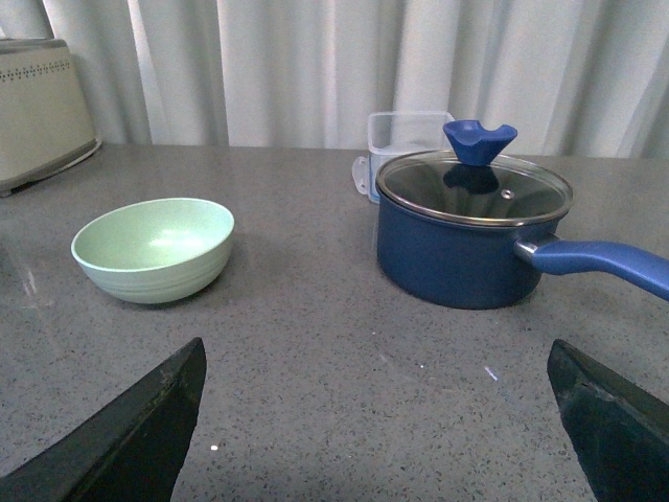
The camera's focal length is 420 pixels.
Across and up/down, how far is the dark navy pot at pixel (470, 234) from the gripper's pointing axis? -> 94 mm to the right; 74 mm down
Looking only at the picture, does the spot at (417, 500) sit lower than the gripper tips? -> yes
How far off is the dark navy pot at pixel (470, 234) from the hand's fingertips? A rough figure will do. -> 238 mm
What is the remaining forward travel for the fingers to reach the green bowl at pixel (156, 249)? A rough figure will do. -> 294 mm
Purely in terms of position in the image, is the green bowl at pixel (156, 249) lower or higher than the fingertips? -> higher
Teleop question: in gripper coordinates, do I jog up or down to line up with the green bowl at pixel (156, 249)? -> down
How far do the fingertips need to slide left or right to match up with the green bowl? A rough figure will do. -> 192 mm to the left
